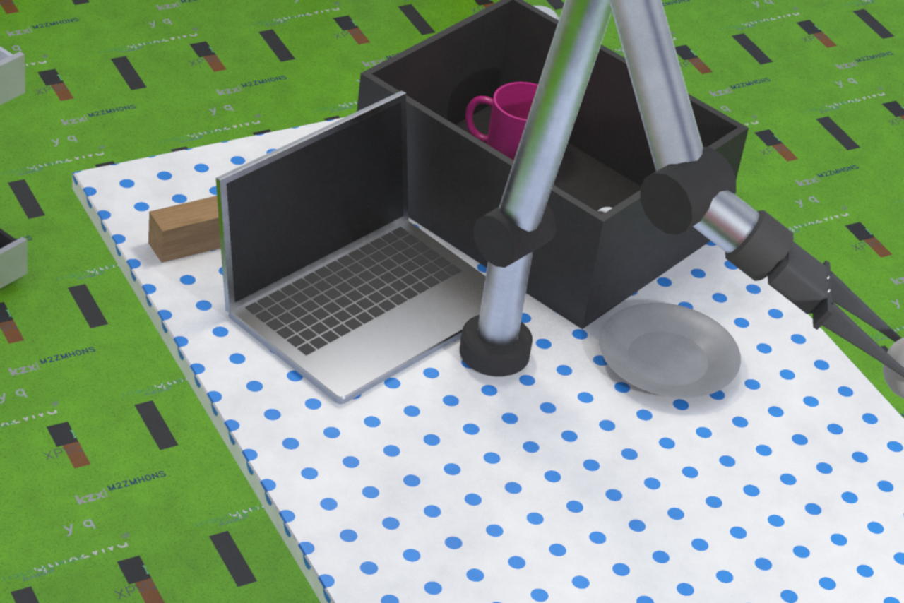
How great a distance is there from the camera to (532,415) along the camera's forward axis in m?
2.632

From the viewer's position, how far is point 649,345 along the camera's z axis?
2.748 metres

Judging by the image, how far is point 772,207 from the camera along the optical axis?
181.21 inches

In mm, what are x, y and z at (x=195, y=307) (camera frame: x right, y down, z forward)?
(-312, 7, 2714)

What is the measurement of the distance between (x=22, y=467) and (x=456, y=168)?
131.8 cm

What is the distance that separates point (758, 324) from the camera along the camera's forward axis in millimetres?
2810

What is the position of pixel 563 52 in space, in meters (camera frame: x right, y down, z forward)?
(0.119, -0.265, 2.370)

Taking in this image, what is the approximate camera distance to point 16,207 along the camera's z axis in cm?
432.4

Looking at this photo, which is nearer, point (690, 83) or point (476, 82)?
point (476, 82)

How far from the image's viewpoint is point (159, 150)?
4.519 m

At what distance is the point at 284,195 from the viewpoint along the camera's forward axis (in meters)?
2.686

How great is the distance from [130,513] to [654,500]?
1.423m

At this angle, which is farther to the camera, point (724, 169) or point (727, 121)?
point (727, 121)

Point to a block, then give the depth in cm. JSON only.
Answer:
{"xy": [184, 229], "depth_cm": 275.6}

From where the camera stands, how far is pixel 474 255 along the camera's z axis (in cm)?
284.1

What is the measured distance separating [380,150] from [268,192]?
0.609ft

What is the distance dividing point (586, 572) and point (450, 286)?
485 millimetres

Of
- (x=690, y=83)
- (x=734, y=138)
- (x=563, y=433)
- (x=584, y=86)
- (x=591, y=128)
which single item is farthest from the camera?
(x=690, y=83)
